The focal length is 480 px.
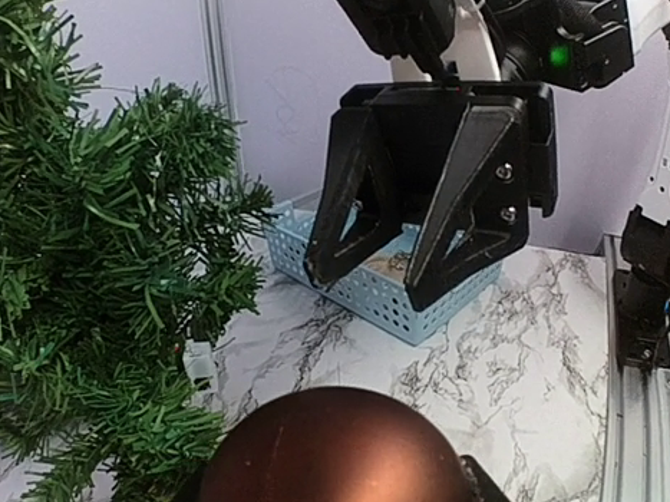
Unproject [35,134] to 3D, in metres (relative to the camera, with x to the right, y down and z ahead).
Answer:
(-0.114, -0.043, 0.156)

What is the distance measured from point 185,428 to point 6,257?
4.05 inches

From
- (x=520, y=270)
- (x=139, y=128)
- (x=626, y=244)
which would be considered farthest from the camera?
(x=520, y=270)

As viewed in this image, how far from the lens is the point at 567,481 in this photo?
1.191ft

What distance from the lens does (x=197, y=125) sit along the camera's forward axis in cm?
19.3

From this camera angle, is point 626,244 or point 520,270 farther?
point 520,270

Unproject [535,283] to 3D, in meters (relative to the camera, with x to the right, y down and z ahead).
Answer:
(0.274, 0.046, 0.624)

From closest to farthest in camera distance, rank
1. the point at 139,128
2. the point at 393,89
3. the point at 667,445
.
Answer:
the point at 139,128, the point at 393,89, the point at 667,445

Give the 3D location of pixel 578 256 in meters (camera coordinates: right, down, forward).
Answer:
(0.370, 0.010, 0.672)

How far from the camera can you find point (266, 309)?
0.621m

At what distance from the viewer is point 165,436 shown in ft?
0.560

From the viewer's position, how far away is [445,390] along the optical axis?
18.76 inches

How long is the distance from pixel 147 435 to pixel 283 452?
0.122 metres

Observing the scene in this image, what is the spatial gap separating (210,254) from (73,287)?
7.1 centimetres

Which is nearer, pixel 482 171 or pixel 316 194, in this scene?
pixel 482 171

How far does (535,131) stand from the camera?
0.613 ft

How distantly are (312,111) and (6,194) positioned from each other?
2.466ft

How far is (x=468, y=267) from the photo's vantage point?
183 millimetres

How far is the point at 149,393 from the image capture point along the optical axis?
0.194m

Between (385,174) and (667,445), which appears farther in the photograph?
(667,445)

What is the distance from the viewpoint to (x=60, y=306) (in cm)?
19.1

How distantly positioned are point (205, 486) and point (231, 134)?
0.508ft

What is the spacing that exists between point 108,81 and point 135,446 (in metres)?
0.669
